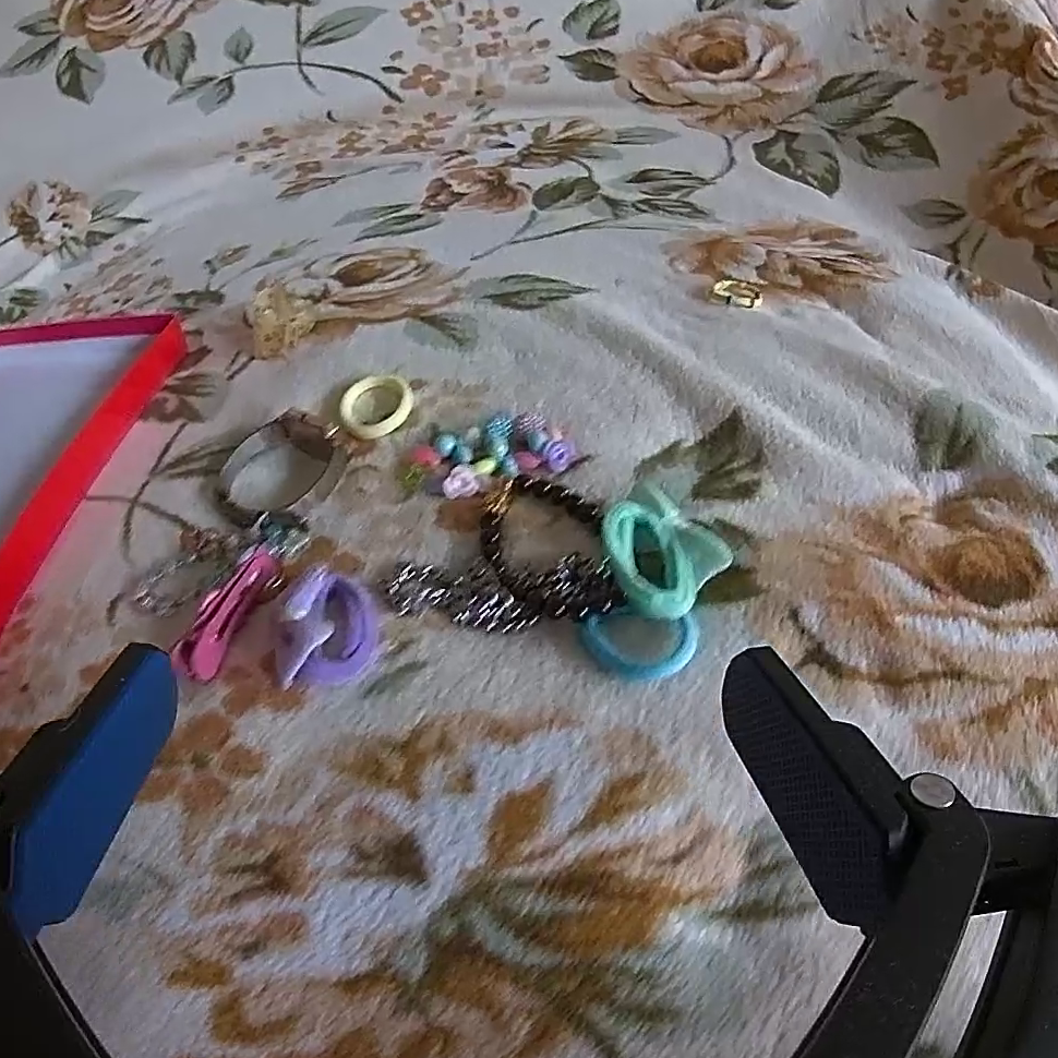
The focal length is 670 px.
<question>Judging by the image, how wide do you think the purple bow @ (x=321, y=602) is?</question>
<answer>3.4 centimetres</answer>
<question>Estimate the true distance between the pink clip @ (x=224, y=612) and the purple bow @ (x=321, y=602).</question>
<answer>3.8 centimetres</answer>
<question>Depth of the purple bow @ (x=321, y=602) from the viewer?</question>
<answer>22.7 centimetres</answer>
